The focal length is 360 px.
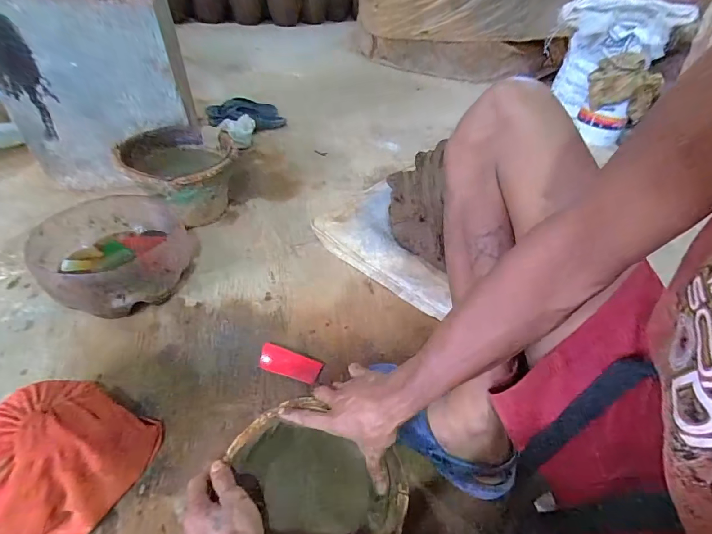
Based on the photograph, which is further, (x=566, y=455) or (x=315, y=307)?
(x=315, y=307)

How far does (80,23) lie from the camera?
730mm

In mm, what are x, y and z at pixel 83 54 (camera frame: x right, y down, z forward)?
(-576, -448, 759)

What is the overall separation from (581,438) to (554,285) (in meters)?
0.174

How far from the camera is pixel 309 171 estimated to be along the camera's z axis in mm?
1087

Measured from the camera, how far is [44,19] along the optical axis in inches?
27.87

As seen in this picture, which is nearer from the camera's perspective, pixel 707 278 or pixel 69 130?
pixel 707 278

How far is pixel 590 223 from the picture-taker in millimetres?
277

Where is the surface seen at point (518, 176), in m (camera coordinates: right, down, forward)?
(0.176, -0.098, 0.389)

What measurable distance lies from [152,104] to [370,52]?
1.564 meters

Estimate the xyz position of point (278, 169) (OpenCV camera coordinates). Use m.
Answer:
(-0.228, -0.286, 1.061)

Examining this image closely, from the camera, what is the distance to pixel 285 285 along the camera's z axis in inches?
29.73

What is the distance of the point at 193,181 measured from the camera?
0.746 metres

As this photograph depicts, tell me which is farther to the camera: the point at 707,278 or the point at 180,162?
the point at 180,162

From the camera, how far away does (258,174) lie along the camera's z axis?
103.7cm

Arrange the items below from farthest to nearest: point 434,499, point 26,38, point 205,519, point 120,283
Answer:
point 26,38 → point 120,283 → point 434,499 → point 205,519

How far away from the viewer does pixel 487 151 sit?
39.9cm

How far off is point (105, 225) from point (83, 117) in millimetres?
302

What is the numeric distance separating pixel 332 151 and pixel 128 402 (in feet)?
3.067

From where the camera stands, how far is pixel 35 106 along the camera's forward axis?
2.618 feet

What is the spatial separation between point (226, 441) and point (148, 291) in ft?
0.950

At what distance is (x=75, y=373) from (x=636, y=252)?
2.469 feet

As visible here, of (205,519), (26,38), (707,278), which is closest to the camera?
(707,278)
